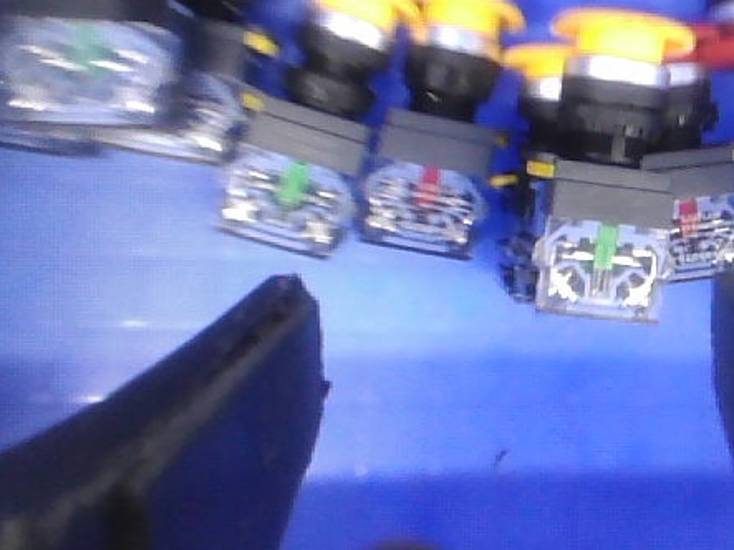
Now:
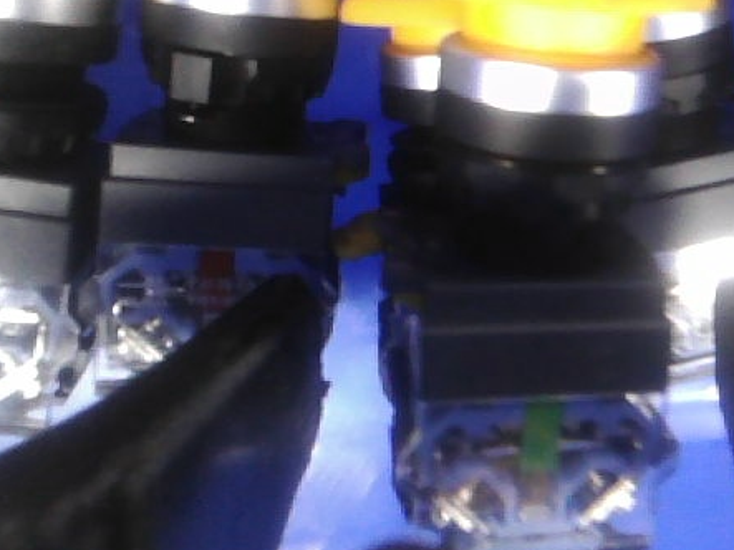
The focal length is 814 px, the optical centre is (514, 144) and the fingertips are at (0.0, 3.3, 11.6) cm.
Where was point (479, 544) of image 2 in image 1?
[570, 305]
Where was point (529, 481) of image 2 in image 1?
[597, 274]
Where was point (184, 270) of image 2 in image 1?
[414, 178]
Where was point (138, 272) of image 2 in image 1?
[391, 176]
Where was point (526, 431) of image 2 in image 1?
[601, 238]
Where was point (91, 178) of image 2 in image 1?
[376, 123]
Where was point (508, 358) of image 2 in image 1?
[595, 197]
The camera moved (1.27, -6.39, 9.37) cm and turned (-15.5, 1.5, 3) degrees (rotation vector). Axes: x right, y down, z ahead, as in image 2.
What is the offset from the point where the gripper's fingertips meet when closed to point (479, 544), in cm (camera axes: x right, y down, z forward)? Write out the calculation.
Same point in image 1: (570, 305)
Lens distortion: small
Without the rotation = (570, 305) rotated by (15.5, -1.5, -3) degrees = (550, 80)
Disparity in y = 80 − 544 = -464 px
Pixels from centre = 80 − 144 = -64 px
Depth = (focal length × move down − pixels from centre × move ahead) / disparity = (814 × (-6.39) − (-64) × 9.37) / (-464) = (-5201.46 − (-599.68)) / (-464) = -4601.78 / (-464) = 9.9 cm
Right of the camera = (x − centre x) × depth / focal length = (479 − 514) × 9.9 / 814 = -0.4 cm
Down from the camera = (y − centre y) × depth / focal length = (544 − 144) × 9.9 / 814 = 4.9 cm
Offset = (right, down, depth) − fingertips = (-0.4, 4.9, 9.9) − (0.0, 3.3, 11.6) = (-0.4, 1.6, -1.7) cm
If I closed now, would that point be between the fingertips? yes
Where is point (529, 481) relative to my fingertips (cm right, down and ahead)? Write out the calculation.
Same point in image 1: (597, 274)
Lens distortion: small
Without the rotation = (597, 274) rotated by (15.5, -1.5, -3) degrees = (576, 48)
Disparity in y = 48 − 481 = -433 px
Pixels from centre = 48 − 144 = -96 px
Depth = (focal length × move down − pixels from centre × move ahead) / disparity = (814 × (-6.39) − (-96) × 9.37) / (-433) = (-5201.46 − (-899.52)) / (-433) = -4301.94 / (-433) = 9.9 cm
Right of the camera = (x − centre x) × depth / focal length = (529 − 514) × 9.9 / 814 = 0.2 cm
Down from the camera = (y − centre y) × depth / focal length = (481 − 144) × 9.9 / 814 = 4.1 cm
Offset = (right, down, depth) − fingertips = (0.2, 4.1, 9.9) − (0.0, 3.3, 11.6) = (0.2, 0.8, -1.7) cm
If I closed now, would that point be between the fingertips? yes
